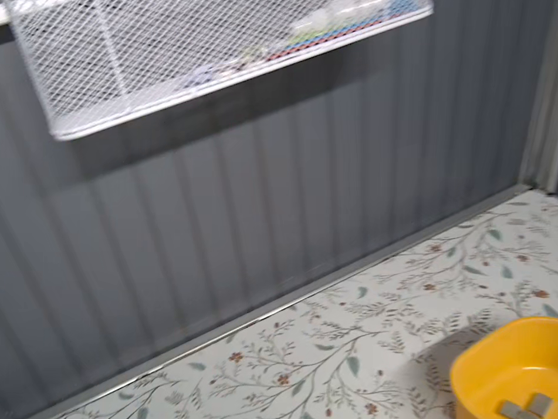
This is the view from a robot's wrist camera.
The point at x=362, y=234 — depth? Reply in plain English. The point at x=362, y=234 appears at a camera distance of 72.1 centimetres.
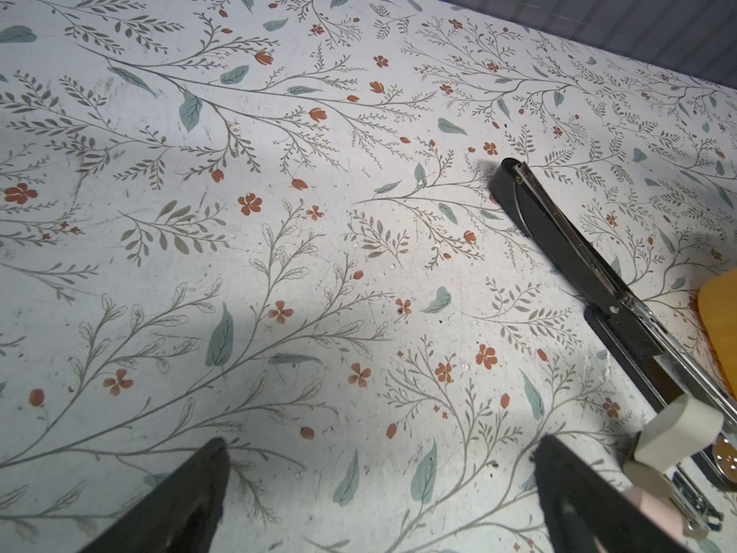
The point at x=397, y=46 — depth? Reply in plain English. The point at x=397, y=46 appears at a camera distance of 34.1 centimetres.
